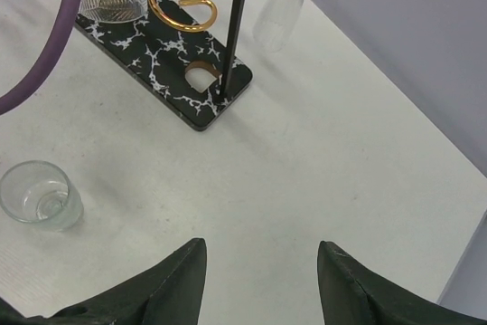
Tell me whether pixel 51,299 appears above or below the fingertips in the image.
Below
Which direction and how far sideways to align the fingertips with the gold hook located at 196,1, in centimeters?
Left: 5.4 cm
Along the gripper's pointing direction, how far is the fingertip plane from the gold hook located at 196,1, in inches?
Approximately 8.7 in
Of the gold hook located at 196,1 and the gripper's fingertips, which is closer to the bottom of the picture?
The gripper's fingertips
